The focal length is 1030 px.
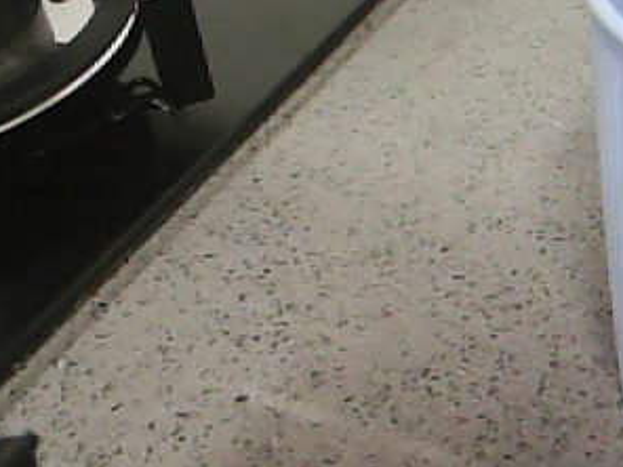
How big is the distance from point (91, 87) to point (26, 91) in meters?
0.020

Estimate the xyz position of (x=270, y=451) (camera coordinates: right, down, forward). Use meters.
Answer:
(-0.009, 0.050, 0.238)

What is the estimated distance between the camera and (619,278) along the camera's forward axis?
200mm

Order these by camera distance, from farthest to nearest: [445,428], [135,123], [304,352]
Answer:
[135,123], [304,352], [445,428]

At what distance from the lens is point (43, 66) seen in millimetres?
354

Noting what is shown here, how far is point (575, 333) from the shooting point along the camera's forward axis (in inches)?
9.94

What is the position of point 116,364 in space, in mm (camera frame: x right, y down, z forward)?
(-48, 33, 266)

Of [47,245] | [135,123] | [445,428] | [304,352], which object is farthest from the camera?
[135,123]

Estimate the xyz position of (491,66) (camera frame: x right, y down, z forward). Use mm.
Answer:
(62, -58, 352)

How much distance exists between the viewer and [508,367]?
0.247m

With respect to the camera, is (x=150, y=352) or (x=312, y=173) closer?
(x=150, y=352)

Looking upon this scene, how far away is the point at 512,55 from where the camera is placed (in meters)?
0.355

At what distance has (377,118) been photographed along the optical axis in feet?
1.100

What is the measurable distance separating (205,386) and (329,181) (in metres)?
0.083

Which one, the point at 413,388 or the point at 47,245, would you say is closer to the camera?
the point at 413,388

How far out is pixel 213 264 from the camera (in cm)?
29.1

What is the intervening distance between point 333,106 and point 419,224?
0.228ft

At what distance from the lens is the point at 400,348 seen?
0.843 feet

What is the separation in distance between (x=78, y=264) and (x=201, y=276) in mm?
32

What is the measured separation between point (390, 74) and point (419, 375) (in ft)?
0.454

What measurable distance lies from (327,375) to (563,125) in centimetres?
12.2

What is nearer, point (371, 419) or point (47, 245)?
point (371, 419)

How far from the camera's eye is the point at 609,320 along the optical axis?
0.834 feet
